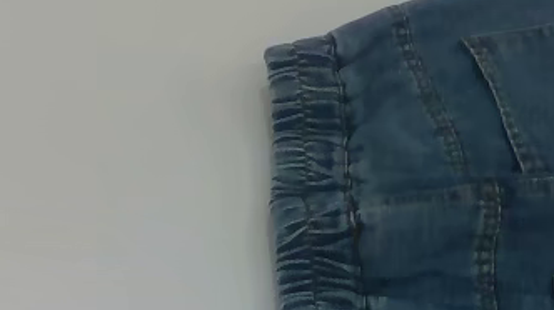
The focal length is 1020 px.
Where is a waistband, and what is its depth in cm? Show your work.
Location: (321, 242)
Edges: (276, 236), (356, 230)
Size in the image = √((356 − 276)² + (236 − 230)²) = 80 px
Physical size ≈ 4.1 cm
Depth = focal length × physical size / size in the image = 1020 × 4.1 / 80 = 52.3 cm
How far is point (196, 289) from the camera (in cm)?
51.6
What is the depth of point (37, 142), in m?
0.563
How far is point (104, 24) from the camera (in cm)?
62.6
